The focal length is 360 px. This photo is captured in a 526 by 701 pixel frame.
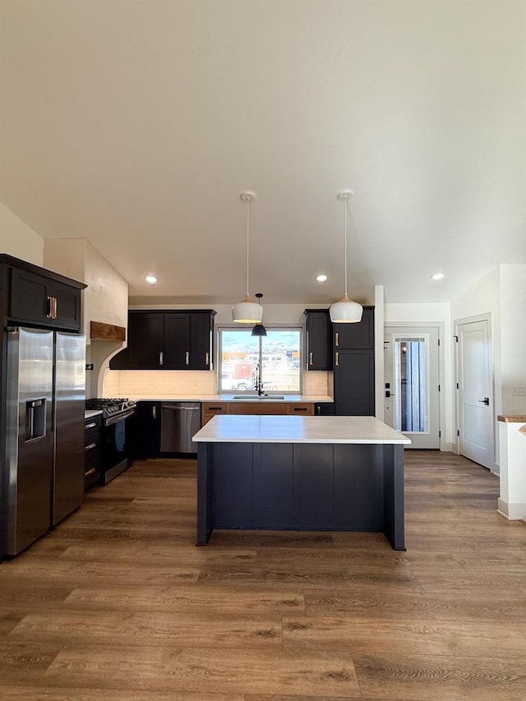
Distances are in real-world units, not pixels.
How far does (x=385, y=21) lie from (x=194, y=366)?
4534 millimetres

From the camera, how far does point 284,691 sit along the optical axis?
1577 millimetres

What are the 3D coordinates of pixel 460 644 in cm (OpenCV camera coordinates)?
(102, 151, 184)

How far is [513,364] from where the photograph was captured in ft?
14.4

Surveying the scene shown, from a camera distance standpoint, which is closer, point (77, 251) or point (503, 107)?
point (503, 107)

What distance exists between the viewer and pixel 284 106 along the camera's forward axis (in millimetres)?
2520

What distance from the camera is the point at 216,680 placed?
1.63m

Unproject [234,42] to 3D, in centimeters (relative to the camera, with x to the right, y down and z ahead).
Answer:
(-17, -185, 214)

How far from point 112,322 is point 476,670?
4702 mm

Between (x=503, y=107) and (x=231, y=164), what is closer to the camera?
(x=503, y=107)

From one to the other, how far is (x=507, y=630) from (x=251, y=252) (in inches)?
154

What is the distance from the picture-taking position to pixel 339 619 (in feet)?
6.61

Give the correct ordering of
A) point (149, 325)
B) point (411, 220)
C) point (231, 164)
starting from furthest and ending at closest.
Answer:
1. point (149, 325)
2. point (411, 220)
3. point (231, 164)

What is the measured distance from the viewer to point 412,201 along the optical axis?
342 centimetres

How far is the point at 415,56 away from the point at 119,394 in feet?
18.8

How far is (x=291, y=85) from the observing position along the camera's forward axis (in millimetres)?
2379

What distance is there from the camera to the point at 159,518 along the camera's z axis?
131 inches

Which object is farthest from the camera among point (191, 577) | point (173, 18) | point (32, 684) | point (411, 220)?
point (411, 220)

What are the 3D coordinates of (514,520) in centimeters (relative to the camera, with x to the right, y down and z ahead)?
(229, 155, 326)

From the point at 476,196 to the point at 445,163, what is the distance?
1.98 ft

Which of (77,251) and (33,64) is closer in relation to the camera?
(33,64)

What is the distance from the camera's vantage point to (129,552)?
8.93 ft

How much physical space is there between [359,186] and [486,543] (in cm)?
318
